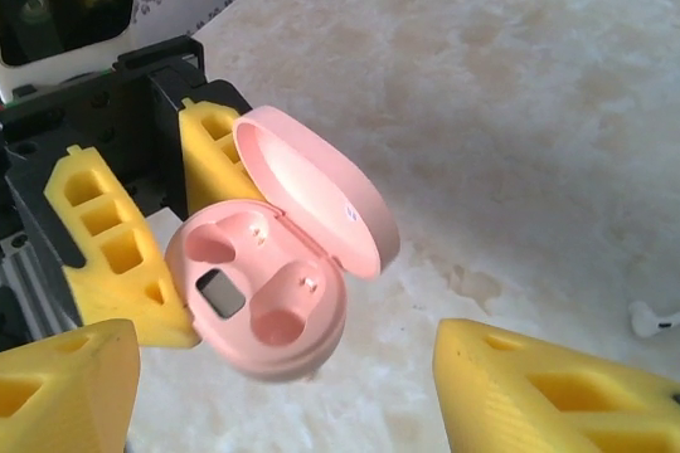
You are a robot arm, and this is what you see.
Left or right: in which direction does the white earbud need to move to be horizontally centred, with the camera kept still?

Left

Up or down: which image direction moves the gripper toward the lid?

Up

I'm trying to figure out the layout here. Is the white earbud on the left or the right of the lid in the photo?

Right

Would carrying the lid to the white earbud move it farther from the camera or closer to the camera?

Farther

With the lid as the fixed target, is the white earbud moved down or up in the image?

Up

